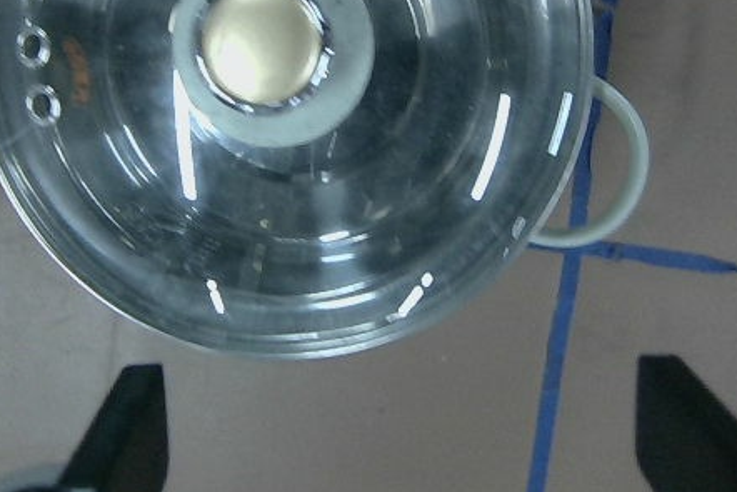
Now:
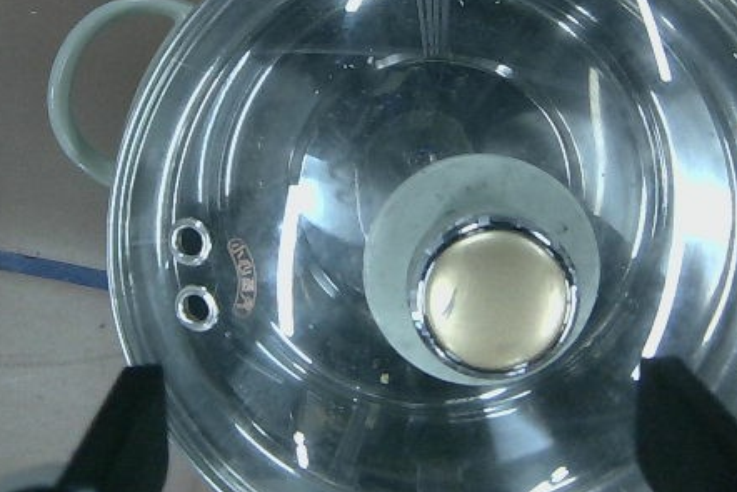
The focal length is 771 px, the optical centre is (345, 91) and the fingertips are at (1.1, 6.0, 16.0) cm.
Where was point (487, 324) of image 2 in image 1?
[253, 63]
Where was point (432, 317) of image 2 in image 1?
[207, 57]
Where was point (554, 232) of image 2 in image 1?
[326, 3]
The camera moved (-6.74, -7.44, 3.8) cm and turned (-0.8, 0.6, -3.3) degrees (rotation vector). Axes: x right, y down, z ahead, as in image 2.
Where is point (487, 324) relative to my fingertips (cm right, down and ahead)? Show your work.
Same point in image 1: (253, 63)
Lens distortion: small
Corrected for the turn = (253, 63) rotated by (0.8, -0.6, 3.3) degrees = (247, 47)
Shift in y = 47 - 324 = -277 px
Pixels from centre = 47 - 91 = -44 px
Depth = (focal length · move down - pixels from centre · move ahead) / shift = (771 · (-7.44) - (-44) · 3.8) / (-277) = (-5736.24 - (-167.2)) / (-277) = -5569.04 / (-277) = 20.1 cm
Right of the camera = (x - centre x) · depth / focal length = (487 - 345) · 20.1 / 771 = 3.7 cm
Down from the camera = (y - centre y) · depth / focal length = (324 - 91) · 20.1 / 771 = 6.1 cm
From the fingertips = (right, down, depth) - fingertips = (3.7, 6.1, 20.1) - (1.1, 6.0, 16.0) = (2.6, 0.1, 4.1) cm
If I closed now, would that point be between the fingertips? no
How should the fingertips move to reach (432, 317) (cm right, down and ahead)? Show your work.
Same point in image 1: (207, 57)
Lens distortion: small
Corrected for the turn = (207, 57) rotated by (0.8, -0.6, 3.3) degrees = (201, 38)
Shift in y = 38 - 317 = -279 px
Pixels from centre = 38 - 91 = -53 px
Depth = (focal length · move down - pixels from centre · move ahead) / shift = (771 · (-7.44) - (-53) · 3.8) / (-279) = (-5736.24 - (-201.4)) / (-279) = -5534.84 / (-279) = 19.8 cm
Right of the camera = (x - centre x) · depth / focal length = (432 - 345) · 19.8 / 771 = 2.2 cm
Down from the camera = (y - centre y) · depth / focal length = (317 - 91) · 19.8 / 771 = 5.8 cm
From the fingertips = (right, down, depth) - fingertips = (2.2, 5.8, 19.8) - (1.1, 6.0, 16.0) = (1.1, -0.2, 3.8) cm
If I closed now, would that point be between the fingertips? no
